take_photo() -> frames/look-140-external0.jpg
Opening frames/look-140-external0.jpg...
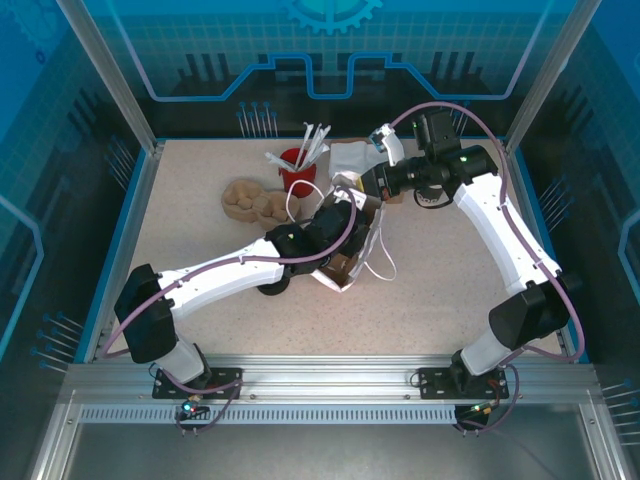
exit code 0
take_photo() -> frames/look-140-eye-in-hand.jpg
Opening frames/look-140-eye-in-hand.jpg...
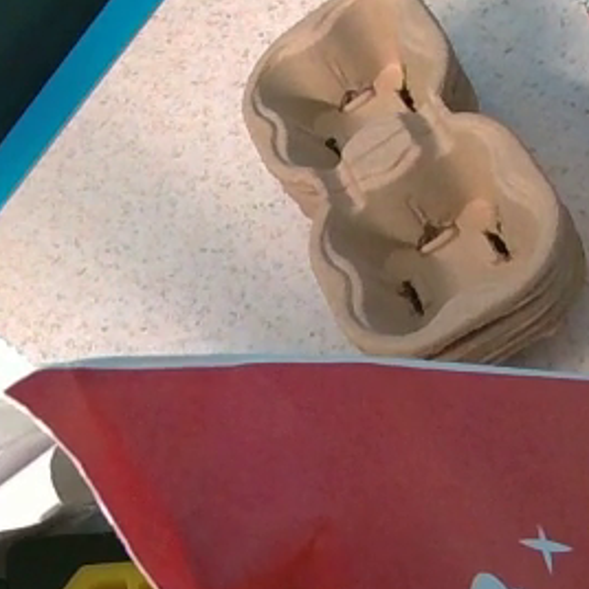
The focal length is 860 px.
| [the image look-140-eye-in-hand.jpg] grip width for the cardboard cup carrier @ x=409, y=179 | 10 cm. |
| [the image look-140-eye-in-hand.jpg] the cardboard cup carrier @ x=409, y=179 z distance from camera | 39 cm. |
